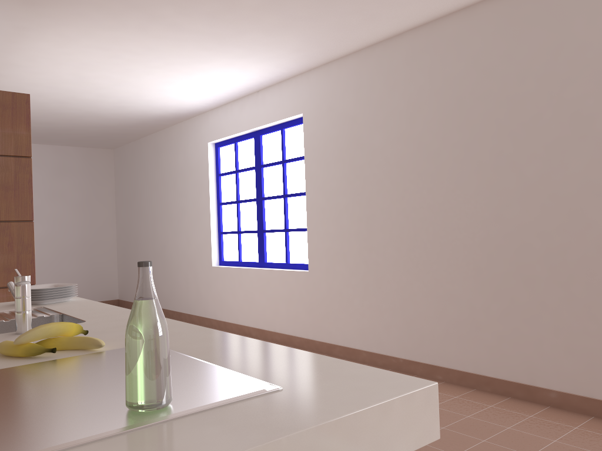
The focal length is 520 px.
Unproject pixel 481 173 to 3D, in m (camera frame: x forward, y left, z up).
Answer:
(3.35, -1.16, 0.33)

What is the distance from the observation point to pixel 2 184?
3.16 m

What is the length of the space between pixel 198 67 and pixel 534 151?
2766mm

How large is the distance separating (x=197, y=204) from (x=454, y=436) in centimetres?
435

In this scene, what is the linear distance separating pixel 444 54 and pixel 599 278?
1.75 m

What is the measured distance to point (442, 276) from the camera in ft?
11.8

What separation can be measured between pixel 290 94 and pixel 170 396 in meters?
4.29

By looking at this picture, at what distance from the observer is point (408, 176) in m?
3.81

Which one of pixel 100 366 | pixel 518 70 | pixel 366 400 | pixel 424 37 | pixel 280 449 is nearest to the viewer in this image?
pixel 280 449

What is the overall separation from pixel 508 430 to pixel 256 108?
3.73 m

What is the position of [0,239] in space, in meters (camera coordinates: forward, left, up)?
(3.14, 1.81, -0.08)

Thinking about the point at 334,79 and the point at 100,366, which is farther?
the point at 334,79

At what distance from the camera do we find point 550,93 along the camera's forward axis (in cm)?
300

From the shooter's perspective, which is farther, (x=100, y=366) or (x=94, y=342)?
(x=94, y=342)

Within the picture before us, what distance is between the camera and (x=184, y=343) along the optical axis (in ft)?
4.33

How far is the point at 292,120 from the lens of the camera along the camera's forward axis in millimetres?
4980

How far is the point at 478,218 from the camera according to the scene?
11.1 ft

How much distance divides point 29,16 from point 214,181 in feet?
9.79

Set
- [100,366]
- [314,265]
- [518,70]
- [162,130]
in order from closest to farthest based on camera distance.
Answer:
[100,366]
[518,70]
[314,265]
[162,130]

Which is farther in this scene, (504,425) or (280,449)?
(504,425)

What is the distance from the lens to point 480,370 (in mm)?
3387

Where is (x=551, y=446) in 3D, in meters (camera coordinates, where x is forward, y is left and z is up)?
(2.49, -1.19, -1.06)

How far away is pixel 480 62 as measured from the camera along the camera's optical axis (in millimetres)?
3342
